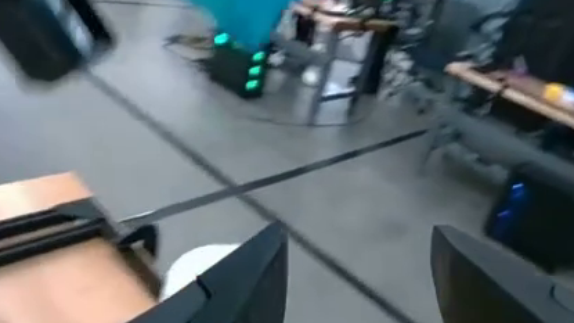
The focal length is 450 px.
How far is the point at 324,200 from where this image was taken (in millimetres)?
2583

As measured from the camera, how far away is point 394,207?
8.746ft

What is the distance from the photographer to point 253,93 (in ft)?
12.278

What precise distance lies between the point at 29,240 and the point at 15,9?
1.933ft

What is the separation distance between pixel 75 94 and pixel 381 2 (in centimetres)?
230.1

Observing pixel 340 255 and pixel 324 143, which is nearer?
pixel 340 255

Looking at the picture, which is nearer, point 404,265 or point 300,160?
point 404,265

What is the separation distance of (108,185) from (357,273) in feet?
4.127

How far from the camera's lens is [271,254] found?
8.6cm

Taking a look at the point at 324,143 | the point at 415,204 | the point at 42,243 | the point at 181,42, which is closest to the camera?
the point at 42,243

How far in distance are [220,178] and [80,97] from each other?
1.123m

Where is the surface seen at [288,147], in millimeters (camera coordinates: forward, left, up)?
(3111, -17, 94)

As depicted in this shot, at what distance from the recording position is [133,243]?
70.0 centimetres

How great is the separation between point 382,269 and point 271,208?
0.661 m

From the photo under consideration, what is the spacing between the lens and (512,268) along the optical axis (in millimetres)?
77

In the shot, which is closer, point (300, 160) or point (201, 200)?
point (201, 200)

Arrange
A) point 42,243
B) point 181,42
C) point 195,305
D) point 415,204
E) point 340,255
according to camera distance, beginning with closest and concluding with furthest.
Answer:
point 195,305 < point 42,243 < point 340,255 < point 415,204 < point 181,42

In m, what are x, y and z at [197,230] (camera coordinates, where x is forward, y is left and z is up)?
(2.104, 0.410, -0.321)

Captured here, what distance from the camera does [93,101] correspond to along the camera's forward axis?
2923 mm

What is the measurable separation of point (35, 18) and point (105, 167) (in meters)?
2.331

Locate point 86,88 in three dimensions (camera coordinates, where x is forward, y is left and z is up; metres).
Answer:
(3.083, 1.317, 0.483)

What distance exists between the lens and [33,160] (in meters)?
2.235

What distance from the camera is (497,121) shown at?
8.417ft
